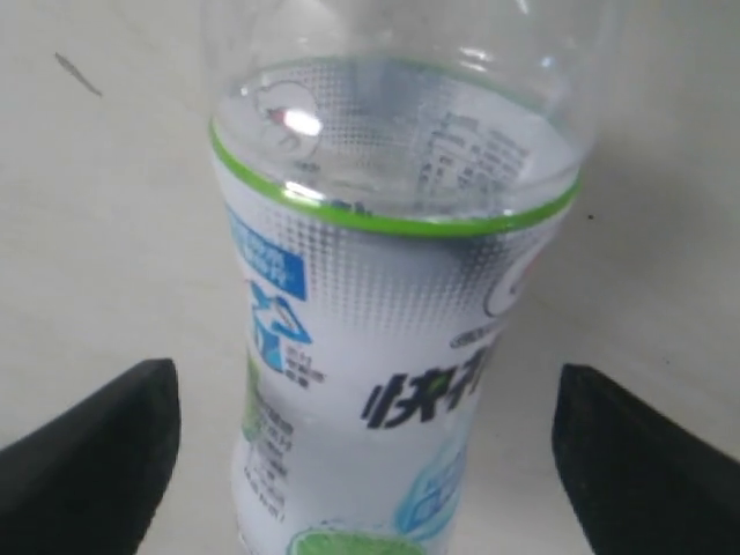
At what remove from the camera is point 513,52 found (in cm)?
13.3

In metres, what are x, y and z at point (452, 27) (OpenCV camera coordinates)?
(0.019, -0.051, 0.130)

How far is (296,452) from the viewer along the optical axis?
0.129m

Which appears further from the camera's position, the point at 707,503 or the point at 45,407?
the point at 45,407

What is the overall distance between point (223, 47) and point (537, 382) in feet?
0.483

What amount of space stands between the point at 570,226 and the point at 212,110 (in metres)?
0.103

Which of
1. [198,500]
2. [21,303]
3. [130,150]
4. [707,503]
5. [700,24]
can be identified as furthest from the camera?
[198,500]

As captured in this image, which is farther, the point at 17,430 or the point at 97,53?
the point at 17,430

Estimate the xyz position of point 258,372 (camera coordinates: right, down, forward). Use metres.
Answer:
(-0.024, 0.027, 0.126)

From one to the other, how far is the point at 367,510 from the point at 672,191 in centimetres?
11.2

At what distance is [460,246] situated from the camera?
8.6 centimetres

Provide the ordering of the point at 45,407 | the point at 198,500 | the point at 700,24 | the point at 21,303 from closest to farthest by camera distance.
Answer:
the point at 700,24, the point at 21,303, the point at 45,407, the point at 198,500

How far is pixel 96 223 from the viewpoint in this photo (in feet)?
0.576

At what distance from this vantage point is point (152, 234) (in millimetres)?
176

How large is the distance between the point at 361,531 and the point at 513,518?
14.6 cm

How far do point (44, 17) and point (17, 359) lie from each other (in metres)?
0.135

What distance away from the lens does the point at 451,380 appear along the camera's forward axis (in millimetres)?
114

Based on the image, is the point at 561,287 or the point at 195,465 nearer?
the point at 561,287

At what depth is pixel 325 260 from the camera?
0.089 metres

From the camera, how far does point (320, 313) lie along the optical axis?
0.098 meters

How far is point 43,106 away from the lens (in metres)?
0.154

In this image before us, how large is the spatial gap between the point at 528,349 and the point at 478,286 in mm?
106

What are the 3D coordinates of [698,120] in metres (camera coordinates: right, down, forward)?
(0.081, -0.032, 0.140)
